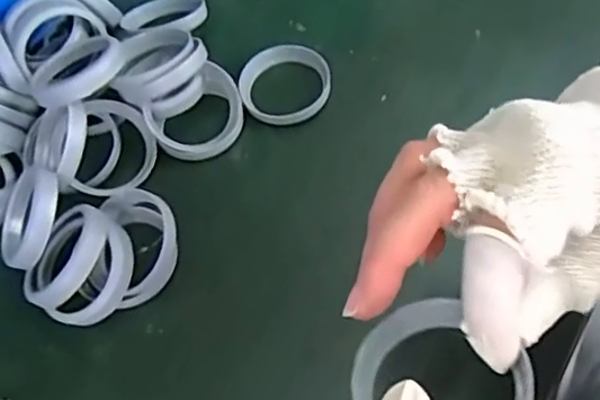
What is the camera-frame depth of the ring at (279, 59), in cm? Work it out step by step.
Opposite edges: (238, 85), (331, 85)
Actual size across the line of sight ≈ 6.1 cm
Size in the image = 331 − 238 = 93 px
Focal length ≈ 670 px
Depth = focal length × actual size ÷ size in the image = 670 × 6.1 ÷ 93 = 43.9 cm
